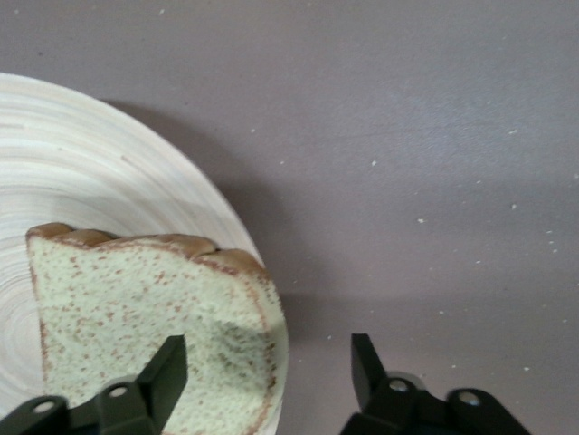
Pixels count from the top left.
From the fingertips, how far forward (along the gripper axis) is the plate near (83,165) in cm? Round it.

3cm.

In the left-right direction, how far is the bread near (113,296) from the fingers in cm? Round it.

Left 8cm.

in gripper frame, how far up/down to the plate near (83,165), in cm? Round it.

Up 9cm.

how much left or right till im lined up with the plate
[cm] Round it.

Left 10cm.

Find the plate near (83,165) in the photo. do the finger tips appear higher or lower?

Lower.

